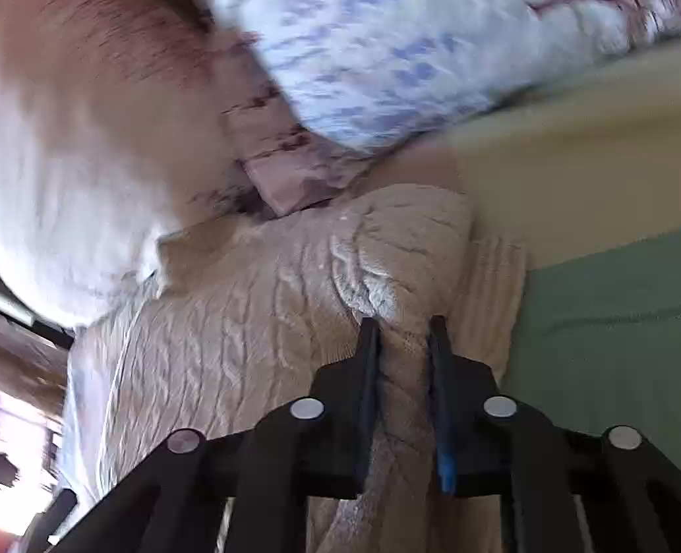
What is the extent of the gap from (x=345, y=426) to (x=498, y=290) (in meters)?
0.071

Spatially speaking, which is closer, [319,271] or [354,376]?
[354,376]

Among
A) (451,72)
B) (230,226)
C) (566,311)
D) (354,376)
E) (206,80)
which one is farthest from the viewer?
(230,226)

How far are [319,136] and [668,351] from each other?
0.621 ft

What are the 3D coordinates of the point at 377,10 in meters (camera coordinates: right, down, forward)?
(0.011, -0.099, 0.128)

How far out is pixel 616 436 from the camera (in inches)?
2.38

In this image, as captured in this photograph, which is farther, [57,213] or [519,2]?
[57,213]

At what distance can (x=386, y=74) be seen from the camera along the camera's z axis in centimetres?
15.5

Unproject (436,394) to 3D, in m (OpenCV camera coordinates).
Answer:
(0.022, 0.028, 0.091)

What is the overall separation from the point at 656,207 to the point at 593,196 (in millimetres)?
25

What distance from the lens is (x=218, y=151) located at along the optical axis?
0.227 meters

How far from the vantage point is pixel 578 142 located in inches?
5.32

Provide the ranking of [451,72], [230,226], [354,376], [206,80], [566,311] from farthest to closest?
[230,226] > [206,80] > [451,72] > [566,311] > [354,376]

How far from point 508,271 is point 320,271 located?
6.4cm

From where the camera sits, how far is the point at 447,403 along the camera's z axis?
0.081 metres

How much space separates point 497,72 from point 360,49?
5.7 centimetres

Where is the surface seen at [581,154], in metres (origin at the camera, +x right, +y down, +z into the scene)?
(0.093, -0.046, 0.132)

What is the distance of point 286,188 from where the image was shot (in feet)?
0.747

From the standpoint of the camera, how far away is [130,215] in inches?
9.23

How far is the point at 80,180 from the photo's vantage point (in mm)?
211

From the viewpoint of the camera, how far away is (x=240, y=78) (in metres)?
0.206

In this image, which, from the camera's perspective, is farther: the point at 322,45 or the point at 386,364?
the point at 322,45

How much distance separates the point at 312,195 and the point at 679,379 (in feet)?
0.638
